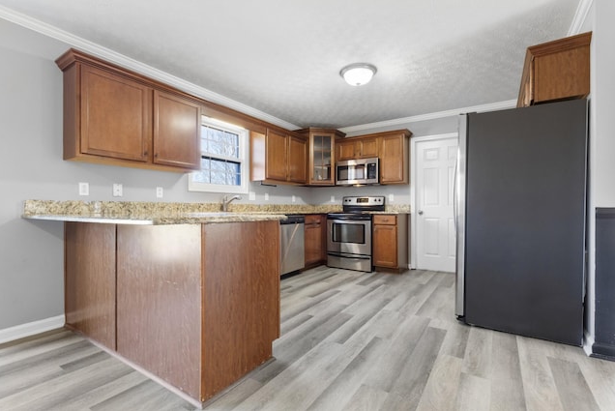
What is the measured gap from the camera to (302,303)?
304 centimetres

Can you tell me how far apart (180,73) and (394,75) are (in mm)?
2343

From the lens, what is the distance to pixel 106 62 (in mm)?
2410

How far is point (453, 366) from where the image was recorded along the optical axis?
1.84 meters

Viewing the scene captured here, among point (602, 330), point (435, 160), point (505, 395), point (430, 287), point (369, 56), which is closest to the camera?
point (505, 395)

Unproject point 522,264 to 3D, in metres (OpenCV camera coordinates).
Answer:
(1.65, 0.45, 2.28)

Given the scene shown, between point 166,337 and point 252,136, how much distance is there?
329 cm

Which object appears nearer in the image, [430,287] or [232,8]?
[232,8]

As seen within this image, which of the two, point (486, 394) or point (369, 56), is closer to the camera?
point (486, 394)

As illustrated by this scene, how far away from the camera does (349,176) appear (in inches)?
199

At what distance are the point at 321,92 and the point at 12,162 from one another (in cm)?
305

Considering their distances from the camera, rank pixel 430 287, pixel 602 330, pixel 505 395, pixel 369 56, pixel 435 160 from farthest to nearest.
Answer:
1. pixel 435 160
2. pixel 430 287
3. pixel 369 56
4. pixel 602 330
5. pixel 505 395

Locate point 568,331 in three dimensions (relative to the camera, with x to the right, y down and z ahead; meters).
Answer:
(1.85, 0.89, 2.12)

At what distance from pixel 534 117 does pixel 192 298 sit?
8.67 ft

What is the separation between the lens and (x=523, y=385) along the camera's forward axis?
1639 millimetres

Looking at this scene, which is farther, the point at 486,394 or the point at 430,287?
the point at 430,287

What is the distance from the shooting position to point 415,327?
2429 millimetres

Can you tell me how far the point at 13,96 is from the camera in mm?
2223

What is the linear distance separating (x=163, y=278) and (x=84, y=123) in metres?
1.63

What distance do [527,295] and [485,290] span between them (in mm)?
271

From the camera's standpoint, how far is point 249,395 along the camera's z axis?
154 centimetres

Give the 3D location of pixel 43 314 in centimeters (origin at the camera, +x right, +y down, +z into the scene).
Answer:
(-210, 87, 236)

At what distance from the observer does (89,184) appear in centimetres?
261
